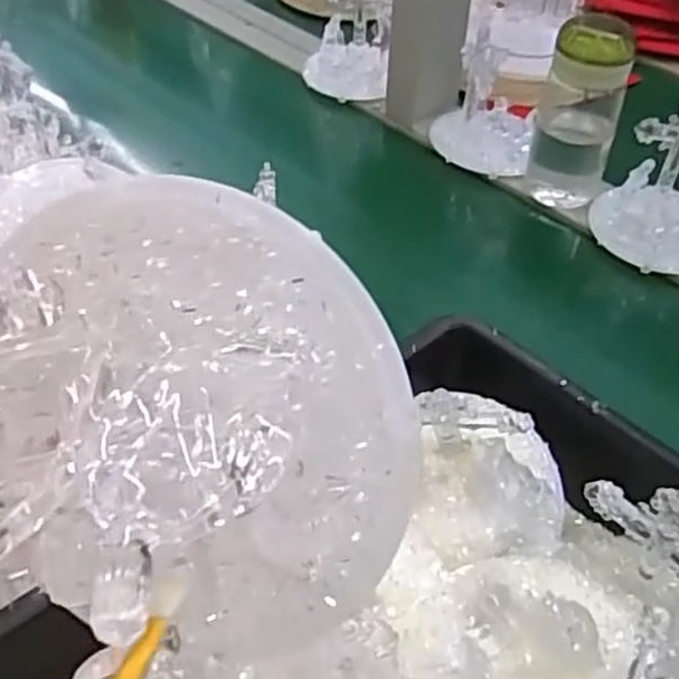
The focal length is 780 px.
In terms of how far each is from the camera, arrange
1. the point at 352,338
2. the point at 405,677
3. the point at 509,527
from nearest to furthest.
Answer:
the point at 352,338, the point at 405,677, the point at 509,527

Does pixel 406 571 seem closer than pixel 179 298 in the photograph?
No

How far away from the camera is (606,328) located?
81.6 cm

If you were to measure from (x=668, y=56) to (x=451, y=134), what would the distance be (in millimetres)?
398

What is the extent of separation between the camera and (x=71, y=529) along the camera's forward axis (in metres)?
0.20

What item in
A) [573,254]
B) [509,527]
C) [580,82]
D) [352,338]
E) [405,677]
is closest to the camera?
[352,338]

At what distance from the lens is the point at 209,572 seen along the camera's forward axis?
0.20 meters

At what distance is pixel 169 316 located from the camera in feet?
0.64

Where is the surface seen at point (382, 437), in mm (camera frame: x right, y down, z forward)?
(10, 24, 187)

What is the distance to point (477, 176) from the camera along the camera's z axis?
0.80 metres

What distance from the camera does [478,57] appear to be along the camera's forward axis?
804 mm

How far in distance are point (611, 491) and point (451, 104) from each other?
2.015 feet

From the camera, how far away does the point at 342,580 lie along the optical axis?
19.7 cm

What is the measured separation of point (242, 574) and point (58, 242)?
0.10 metres

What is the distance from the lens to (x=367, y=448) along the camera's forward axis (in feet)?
0.62

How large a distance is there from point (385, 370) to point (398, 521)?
0.04m

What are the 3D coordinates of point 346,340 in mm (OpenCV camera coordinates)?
(2, 0, 185)

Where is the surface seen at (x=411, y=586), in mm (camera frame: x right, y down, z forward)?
(30, 105, 328)

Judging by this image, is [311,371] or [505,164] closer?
[311,371]

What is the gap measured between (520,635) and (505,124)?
1.843 feet

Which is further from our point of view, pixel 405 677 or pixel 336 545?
pixel 405 677

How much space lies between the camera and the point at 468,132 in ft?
2.68

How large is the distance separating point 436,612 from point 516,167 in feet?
1.86
